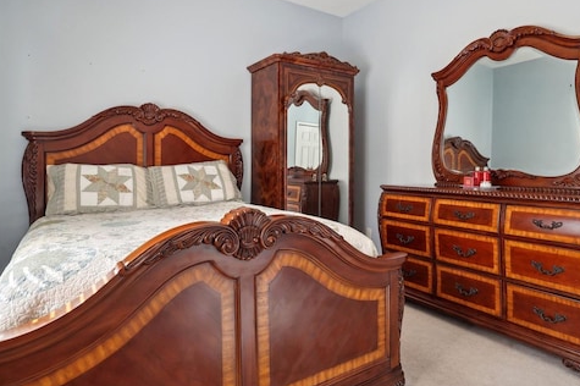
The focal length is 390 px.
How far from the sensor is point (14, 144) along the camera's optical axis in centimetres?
275

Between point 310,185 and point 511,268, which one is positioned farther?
point 310,185

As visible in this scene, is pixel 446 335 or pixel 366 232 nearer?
pixel 446 335

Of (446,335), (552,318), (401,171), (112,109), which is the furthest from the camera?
(401,171)

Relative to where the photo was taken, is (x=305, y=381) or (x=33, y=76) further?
(x=33, y=76)

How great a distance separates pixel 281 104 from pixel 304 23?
3.95 feet

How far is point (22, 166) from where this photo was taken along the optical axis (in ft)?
9.05

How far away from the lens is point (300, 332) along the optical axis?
1524 millimetres

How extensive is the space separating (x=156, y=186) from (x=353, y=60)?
2.39 m

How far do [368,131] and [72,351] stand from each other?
3259 mm

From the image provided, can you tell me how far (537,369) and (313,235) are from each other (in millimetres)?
1493

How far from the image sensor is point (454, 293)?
2502 mm

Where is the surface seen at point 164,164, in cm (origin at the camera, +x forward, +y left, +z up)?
(314, 98, 23)

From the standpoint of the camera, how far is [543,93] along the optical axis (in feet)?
7.80

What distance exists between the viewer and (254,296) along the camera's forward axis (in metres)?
1.41

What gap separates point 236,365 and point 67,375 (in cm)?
50

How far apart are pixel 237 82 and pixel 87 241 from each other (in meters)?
2.25

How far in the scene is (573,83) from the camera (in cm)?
220

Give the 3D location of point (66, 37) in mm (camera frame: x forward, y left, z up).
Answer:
(2846, 1581, 1115)

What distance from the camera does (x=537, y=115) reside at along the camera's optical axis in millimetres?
2418

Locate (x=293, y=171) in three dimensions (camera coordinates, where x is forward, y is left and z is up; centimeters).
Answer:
(331, -4, 19)

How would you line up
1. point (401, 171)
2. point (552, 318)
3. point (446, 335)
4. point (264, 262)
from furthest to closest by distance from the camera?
1. point (401, 171)
2. point (446, 335)
3. point (552, 318)
4. point (264, 262)

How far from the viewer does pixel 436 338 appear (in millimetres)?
2394
